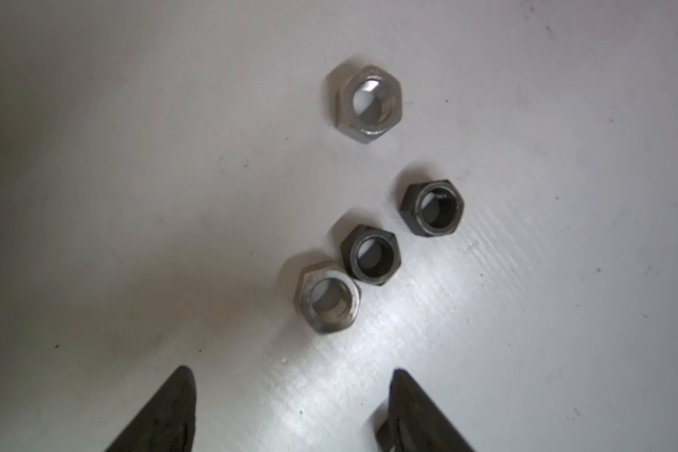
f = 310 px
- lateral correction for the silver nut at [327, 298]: right
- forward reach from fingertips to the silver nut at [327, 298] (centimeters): 3
